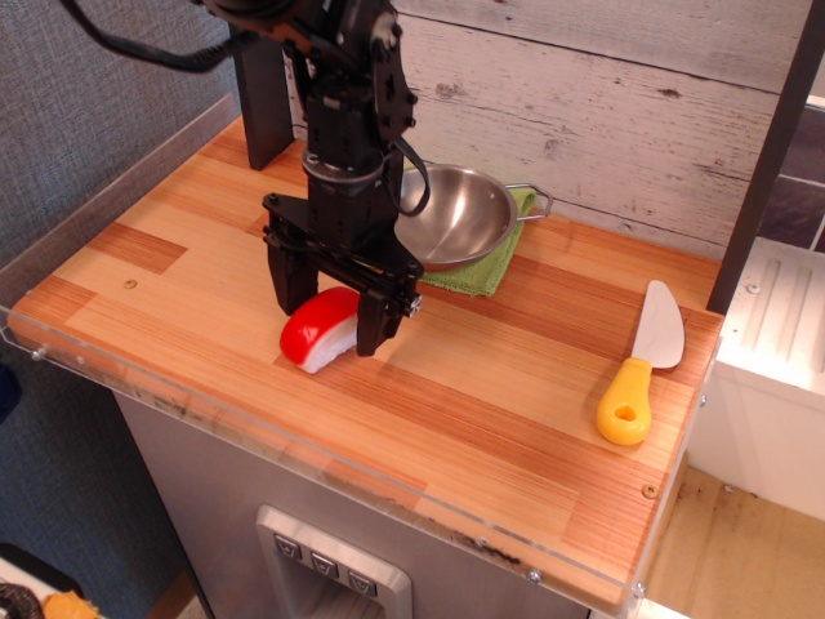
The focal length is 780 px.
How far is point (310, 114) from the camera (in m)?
0.360
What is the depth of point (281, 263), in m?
0.431
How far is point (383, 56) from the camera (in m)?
0.331
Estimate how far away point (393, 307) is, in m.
0.409
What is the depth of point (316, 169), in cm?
36.9
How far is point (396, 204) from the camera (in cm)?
42.0
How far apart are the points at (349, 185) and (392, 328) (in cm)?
10.2
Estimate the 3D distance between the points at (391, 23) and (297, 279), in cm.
16.3
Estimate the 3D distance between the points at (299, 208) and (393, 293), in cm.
7.2
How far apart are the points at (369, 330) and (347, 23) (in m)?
0.167
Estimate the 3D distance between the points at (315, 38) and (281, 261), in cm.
15.7
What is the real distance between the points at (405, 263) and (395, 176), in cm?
4.7
